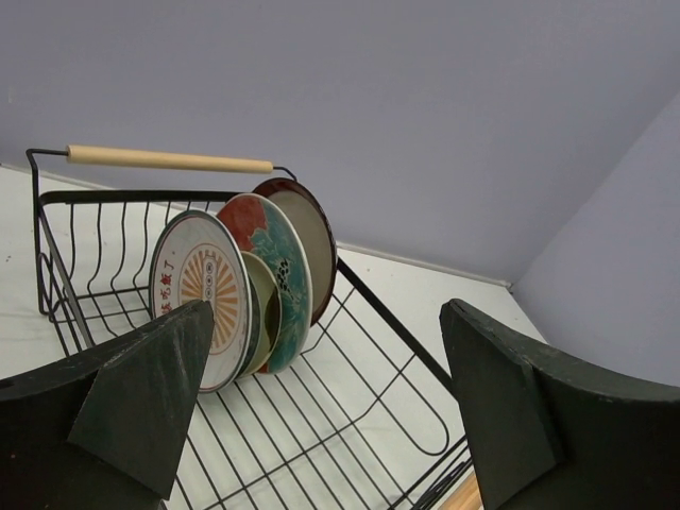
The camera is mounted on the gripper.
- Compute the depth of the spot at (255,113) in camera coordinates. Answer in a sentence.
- From where the picture was taken, the spot at (255,113) is about 0.702 metres away.
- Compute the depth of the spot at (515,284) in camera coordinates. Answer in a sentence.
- From where the picture was taken, the spot at (515,284) is about 1.143 metres away.
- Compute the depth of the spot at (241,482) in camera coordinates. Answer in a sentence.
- From where the picture was taken, the spot at (241,482) is about 0.407 metres away.
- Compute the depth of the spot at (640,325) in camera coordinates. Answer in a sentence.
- From where the picture was taken, the spot at (640,325) is about 0.845 metres away.
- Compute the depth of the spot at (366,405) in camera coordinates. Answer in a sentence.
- From where the picture was taken, the spot at (366,405) is about 0.566 metres away.
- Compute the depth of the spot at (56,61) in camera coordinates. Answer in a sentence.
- From where the picture was taken, the spot at (56,61) is about 0.592 metres away.
